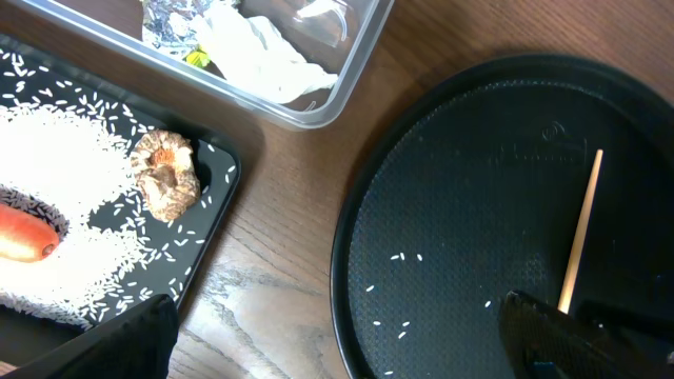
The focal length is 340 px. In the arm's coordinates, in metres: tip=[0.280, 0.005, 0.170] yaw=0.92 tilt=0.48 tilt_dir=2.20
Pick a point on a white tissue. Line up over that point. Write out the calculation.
White tissue: pixel (265, 68)
Spot straight below the gripper: (305, 233)
Offset right in the picture ≈ -0.031 m
Offset up in the picture ≈ 0.121 m
Picture right, in the arm's axes = (cos(yaw), sin(yaw)) = (cos(0.92), sin(0.92)) = (0.606, 0.796)
Picture up, in the arm's axes = (-sin(yaw), cos(yaw)) = (-0.796, 0.606)
Move = offset right × picture right + offset up × picture up = -0.031 × (0.606, 0.796) + 0.121 × (-0.796, 0.606) = (-0.115, 0.049) m
Goal = tip + move = (0.280, 0.005) + (-0.115, 0.049) = (0.165, 0.054) m
Length of the move = √((-0.115)² + 0.049²) = 0.125 m
Lined up before the move (within 0.02 m)? 0.125 ≥ 0.02, so no
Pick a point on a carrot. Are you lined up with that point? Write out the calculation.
Carrot: pixel (28, 238)
Spot straight below the gripper: (305, 233)
Offset right in the picture ≈ -0.187 m
Offset up in the picture ≈ 0.001 m
Picture right, in the arm's axes = (cos(yaw), sin(yaw)) = (cos(0.92), sin(0.92)) = (0.606, 0.796)
Picture up, in the arm's axes = (-sin(yaw), cos(yaw)) = (-0.796, 0.606)
Move = offset right × picture right + offset up × picture up = -0.187 × (0.606, 0.796) + 0.001 × (-0.796, 0.606) = (-0.114, -0.148) m
Goal = tip + move = (0.280, 0.005) + (-0.114, -0.148) = (0.166, -0.143) m
Length of the move = √((-0.114)² + (-0.148)²) = 0.187 m
Lined up (within 0.02 m)? 0.187 ≥ 0.02, so no
